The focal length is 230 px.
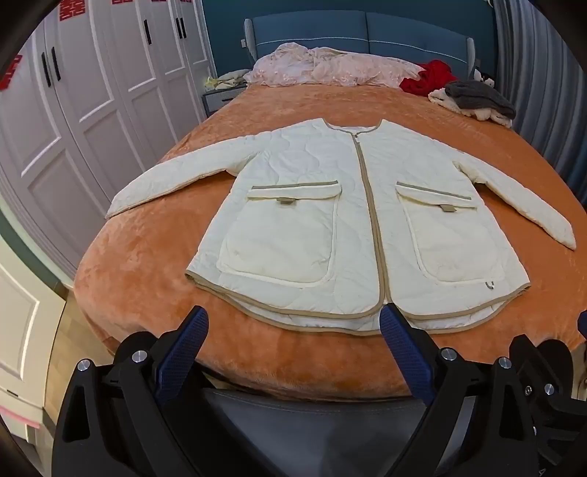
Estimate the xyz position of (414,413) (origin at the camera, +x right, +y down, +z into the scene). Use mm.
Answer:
(140, 195, 185)

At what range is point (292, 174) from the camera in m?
0.415

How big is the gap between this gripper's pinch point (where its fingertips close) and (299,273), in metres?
0.134

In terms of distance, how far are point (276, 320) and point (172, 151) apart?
663 mm

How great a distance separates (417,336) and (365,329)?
0.161 meters

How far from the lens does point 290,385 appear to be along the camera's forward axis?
0.223 meters

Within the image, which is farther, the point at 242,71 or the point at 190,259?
the point at 242,71

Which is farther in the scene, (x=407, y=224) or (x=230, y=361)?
(x=407, y=224)

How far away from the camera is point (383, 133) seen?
1.675ft

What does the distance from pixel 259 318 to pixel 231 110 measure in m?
0.966

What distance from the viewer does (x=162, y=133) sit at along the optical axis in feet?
3.938

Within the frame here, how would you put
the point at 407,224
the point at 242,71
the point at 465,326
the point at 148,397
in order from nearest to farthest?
the point at 148,397 → the point at 465,326 → the point at 407,224 → the point at 242,71

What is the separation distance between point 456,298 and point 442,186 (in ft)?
0.789

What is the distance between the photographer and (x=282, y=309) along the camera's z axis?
0.242m

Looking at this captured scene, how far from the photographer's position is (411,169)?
1.309ft

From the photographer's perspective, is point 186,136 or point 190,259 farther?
point 186,136

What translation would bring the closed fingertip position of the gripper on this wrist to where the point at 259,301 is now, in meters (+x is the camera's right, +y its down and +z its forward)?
(-0.040, 0.026, 0.119)

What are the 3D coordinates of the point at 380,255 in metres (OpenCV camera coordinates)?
(0.108, 0.011, 0.273)

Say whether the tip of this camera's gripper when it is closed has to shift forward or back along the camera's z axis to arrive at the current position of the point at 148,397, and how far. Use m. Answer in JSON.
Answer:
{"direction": "back", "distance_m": 0.083}

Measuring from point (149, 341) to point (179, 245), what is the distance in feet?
0.549

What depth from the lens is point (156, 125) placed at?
1126mm

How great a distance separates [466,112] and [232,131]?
44.42 inches

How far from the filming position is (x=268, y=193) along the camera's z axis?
0.375m

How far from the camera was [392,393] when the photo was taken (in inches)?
7.90

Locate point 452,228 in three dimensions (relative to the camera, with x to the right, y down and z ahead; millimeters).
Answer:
(235, -28, 280)

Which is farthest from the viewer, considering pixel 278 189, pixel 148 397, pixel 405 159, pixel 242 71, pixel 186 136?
pixel 242 71

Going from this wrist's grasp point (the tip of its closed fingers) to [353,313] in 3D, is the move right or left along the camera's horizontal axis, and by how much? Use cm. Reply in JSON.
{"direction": "right", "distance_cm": 6.1}
